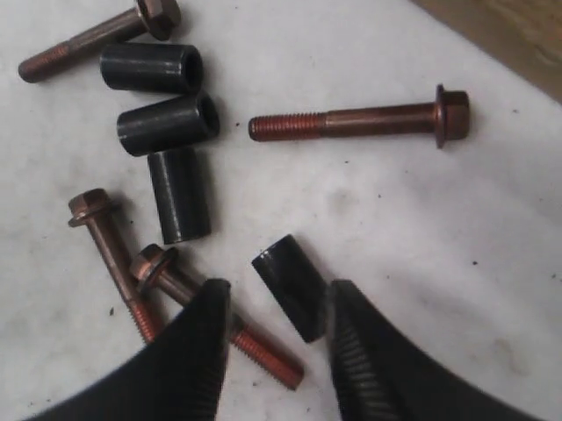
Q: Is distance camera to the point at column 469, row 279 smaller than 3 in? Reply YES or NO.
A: NO
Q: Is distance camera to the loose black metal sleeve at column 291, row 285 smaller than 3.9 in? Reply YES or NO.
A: NO
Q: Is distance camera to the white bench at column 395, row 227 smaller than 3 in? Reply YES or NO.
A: NO
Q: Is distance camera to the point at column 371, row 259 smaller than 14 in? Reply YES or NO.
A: YES
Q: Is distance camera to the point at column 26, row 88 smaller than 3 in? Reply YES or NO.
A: NO
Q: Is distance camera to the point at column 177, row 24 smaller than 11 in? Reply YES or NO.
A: YES
